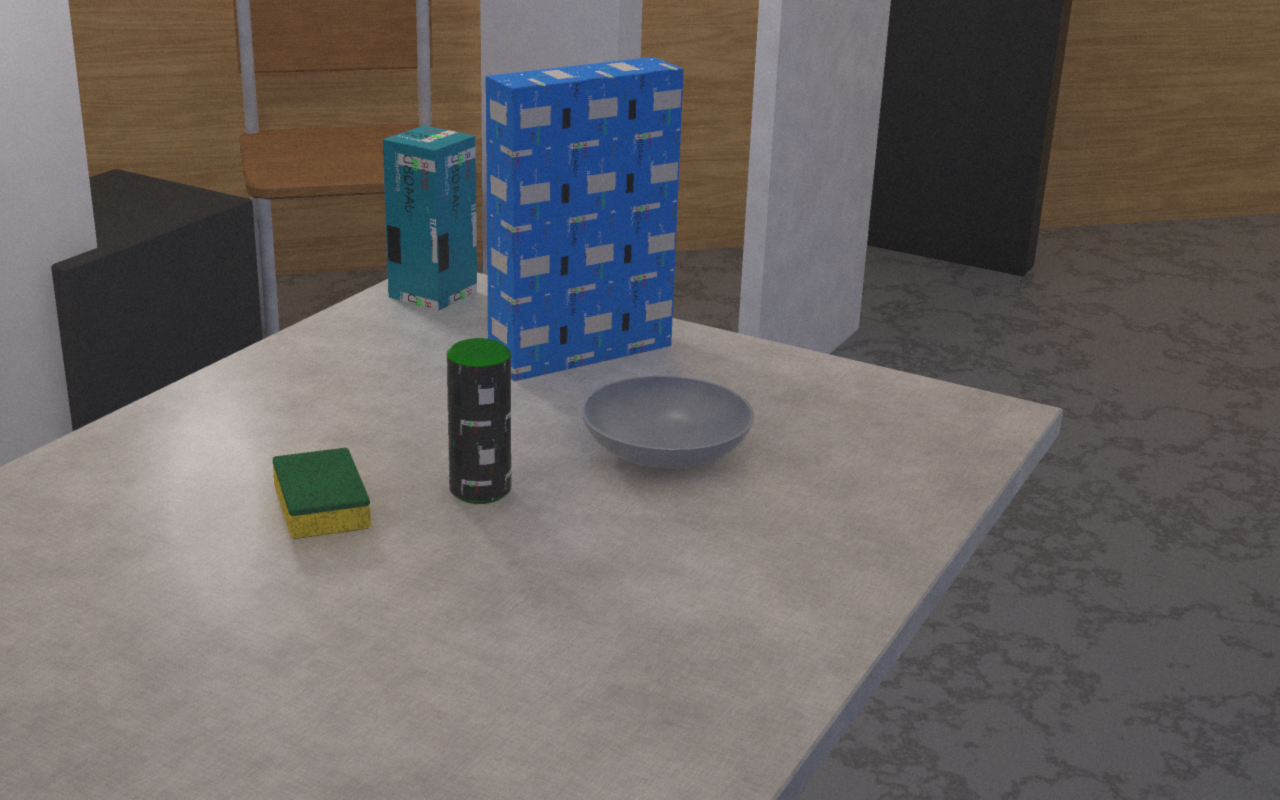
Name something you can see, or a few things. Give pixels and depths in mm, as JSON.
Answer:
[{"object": "box", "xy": [430, 216], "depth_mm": 1700}, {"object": "sponge", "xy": [321, 493], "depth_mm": 1298}]

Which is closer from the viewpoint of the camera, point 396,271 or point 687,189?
point 396,271

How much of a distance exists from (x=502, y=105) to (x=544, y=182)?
0.273 feet

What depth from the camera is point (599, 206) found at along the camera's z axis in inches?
61.22

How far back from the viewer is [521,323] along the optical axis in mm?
1556

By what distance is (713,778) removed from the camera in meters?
1.025

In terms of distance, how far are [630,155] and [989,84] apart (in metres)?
2.665

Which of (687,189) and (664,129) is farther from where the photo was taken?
(687,189)

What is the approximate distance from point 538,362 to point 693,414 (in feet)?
0.606

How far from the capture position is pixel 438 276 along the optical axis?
1.725 m

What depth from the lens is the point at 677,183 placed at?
62.87 inches

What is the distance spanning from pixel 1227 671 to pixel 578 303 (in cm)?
146.0

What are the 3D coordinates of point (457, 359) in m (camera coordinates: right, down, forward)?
(-0.149, -0.033, 1.295)

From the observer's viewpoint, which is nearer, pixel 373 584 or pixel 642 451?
pixel 373 584

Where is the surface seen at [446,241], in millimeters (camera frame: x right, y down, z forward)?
(-210, -172, 1722)

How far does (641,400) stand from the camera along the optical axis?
1499 mm

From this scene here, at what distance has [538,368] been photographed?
62.51 inches

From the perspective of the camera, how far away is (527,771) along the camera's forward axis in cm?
102.6
